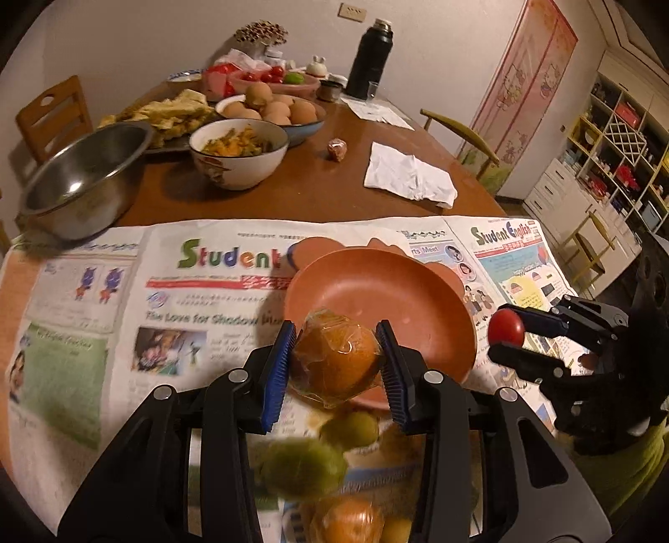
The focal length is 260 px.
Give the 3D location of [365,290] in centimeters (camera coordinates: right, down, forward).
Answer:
(2.7, 2.0, 21.9)

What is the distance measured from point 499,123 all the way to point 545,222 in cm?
159.7

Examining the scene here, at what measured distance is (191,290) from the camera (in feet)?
0.60

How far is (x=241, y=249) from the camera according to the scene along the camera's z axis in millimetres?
216

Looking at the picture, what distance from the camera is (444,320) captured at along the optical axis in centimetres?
21.3

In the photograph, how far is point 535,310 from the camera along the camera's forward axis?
5.59 inches

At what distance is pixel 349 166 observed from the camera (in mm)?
369

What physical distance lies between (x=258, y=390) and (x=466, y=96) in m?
1.75

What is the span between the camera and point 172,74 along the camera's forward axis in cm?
45.9

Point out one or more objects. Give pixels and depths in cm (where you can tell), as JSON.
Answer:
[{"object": "black flask", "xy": [370, 54], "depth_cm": 58.3}, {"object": "crumpled napkin", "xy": [410, 176], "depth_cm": 39.1}, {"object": "wooden table", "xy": [314, 188], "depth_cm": 31.1}, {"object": "orange-brown plate", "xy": [372, 288], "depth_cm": 22.2}, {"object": "steel bowl", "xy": [84, 176]}]

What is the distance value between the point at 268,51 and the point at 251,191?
64.4 cm

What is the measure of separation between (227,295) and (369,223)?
6.82 inches

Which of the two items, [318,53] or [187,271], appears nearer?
[187,271]

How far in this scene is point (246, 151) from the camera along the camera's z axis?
0.903ft

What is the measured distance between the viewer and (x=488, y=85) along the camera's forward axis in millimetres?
1110

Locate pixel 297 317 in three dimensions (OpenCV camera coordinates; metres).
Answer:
(-0.025, 0.035, 0.176)

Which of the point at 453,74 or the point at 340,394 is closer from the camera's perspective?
the point at 340,394
